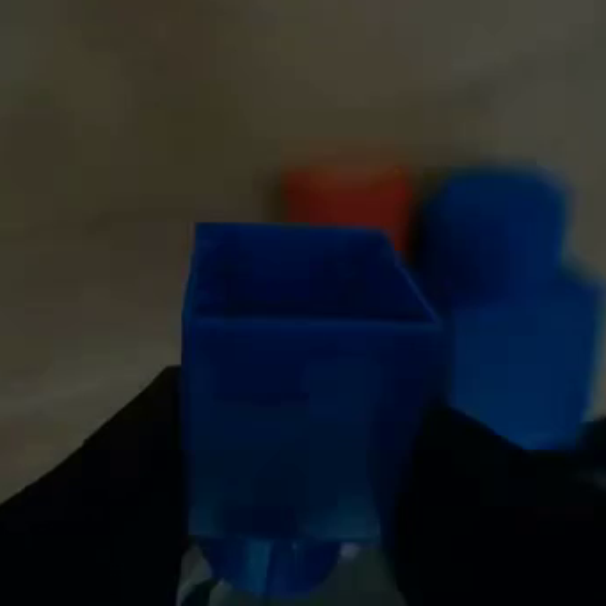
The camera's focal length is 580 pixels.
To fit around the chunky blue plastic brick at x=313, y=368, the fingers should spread 3.3 centimetres.
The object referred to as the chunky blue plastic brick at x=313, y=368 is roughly 4.8 centimetres long.
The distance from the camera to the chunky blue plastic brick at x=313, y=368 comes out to 7.3 centimetres.
